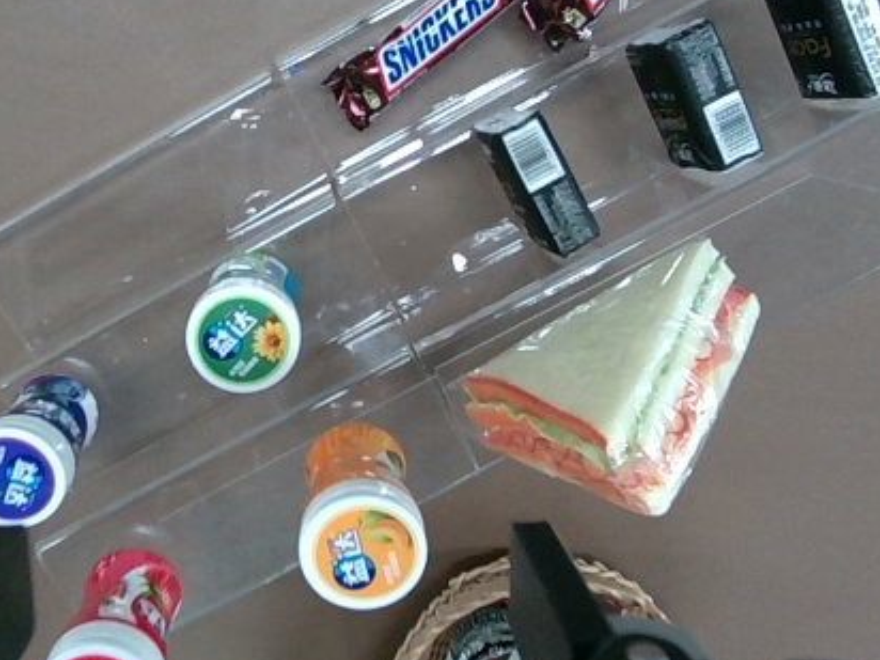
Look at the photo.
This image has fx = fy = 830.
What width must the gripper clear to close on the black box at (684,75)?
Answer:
0.046 m
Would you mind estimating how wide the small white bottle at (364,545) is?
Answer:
0.051 m
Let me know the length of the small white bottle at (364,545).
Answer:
0.089 m
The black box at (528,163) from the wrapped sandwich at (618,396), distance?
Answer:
0.127 m
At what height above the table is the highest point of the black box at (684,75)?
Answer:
0.143 m
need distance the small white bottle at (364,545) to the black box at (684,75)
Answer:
0.270 m
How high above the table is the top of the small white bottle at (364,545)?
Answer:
0.231 m
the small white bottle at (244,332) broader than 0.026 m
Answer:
yes
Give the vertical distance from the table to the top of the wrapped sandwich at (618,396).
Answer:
0.245 m
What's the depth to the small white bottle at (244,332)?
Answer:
0.396 m
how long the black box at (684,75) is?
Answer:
0.075 m
